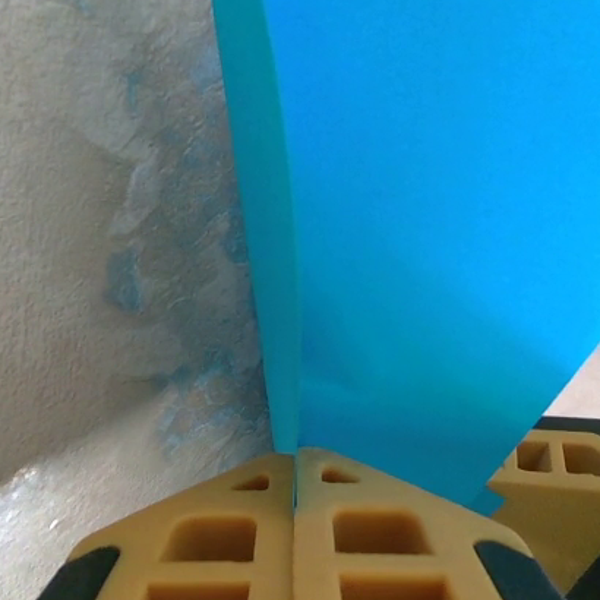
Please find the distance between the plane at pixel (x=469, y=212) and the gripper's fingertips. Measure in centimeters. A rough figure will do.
5
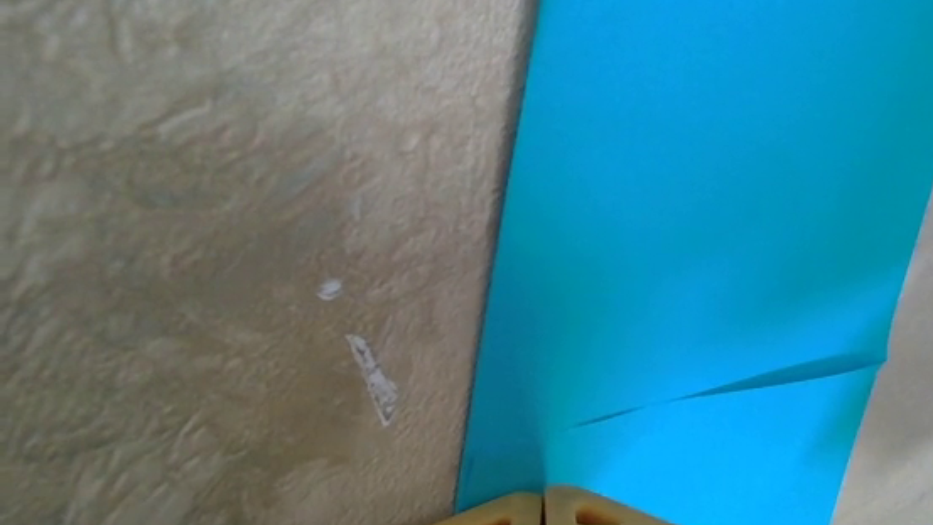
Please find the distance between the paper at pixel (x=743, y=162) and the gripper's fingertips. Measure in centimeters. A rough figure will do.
6
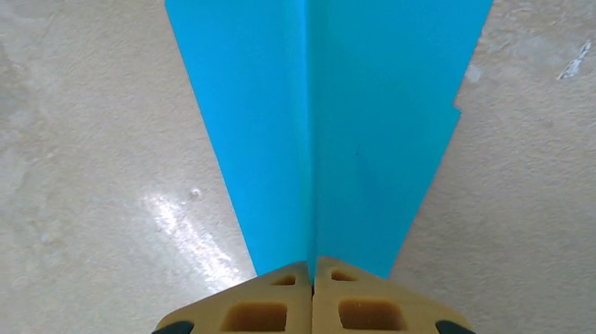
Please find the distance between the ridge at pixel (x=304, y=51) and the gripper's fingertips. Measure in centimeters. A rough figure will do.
7
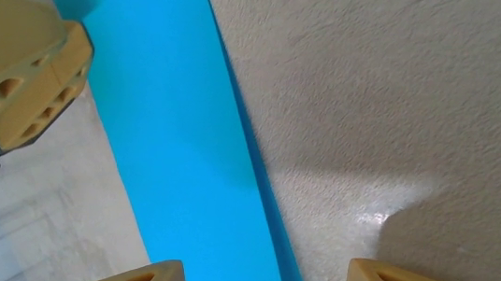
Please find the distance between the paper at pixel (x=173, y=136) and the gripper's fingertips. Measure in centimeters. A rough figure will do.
7
